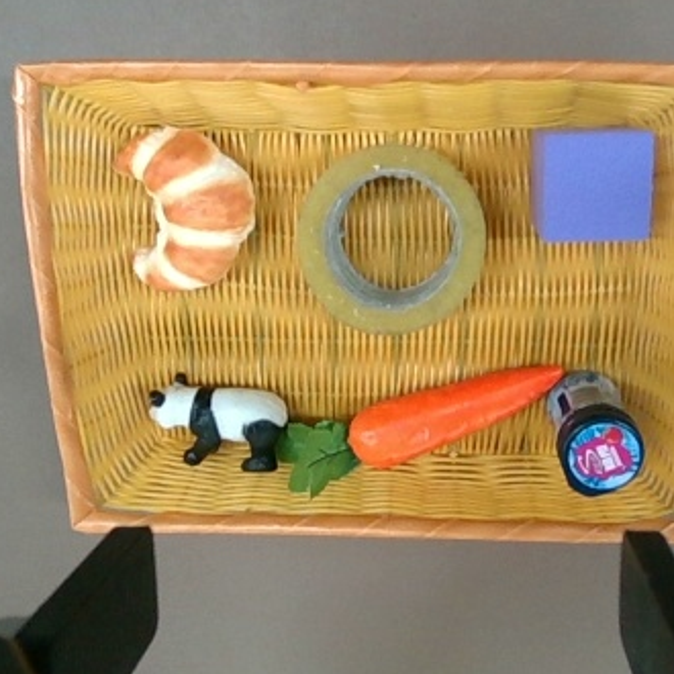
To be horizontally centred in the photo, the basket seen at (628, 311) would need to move left.
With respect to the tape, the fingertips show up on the right side of the frame.
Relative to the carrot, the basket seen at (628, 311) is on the right in the image.
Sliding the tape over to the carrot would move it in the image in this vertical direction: down.
